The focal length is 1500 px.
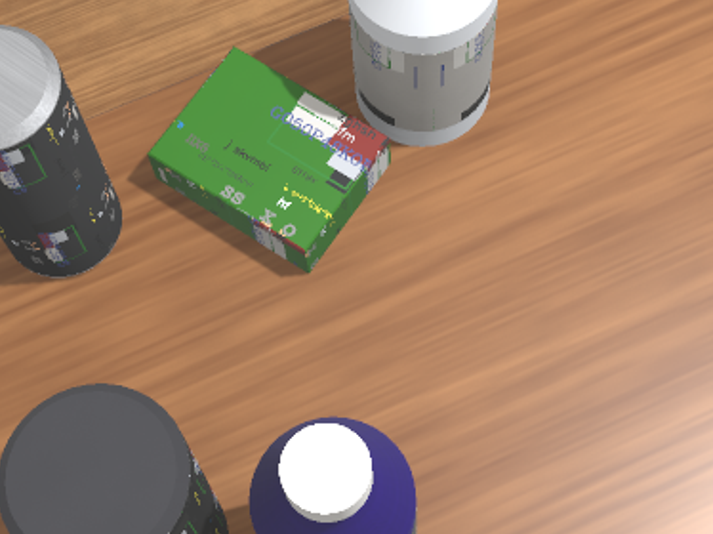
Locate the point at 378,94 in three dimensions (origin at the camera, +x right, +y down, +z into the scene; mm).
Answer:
(10, -75, 652)

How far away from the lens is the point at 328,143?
0.656 meters

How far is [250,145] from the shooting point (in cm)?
65.7

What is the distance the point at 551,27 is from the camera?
0.704 metres

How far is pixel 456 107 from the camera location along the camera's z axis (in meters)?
0.656

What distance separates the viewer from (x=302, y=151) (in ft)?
2.150

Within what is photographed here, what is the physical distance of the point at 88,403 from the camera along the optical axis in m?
0.517

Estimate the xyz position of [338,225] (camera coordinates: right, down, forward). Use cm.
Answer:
(-0.8, -1.8, 66.1)

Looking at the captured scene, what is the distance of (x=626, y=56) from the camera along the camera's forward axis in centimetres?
69.7

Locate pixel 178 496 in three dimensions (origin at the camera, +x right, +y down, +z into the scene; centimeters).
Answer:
(-6.0, 7.7, 50.5)

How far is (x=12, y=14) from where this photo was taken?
144.7 centimetres

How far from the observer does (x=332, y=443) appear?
1.612ft
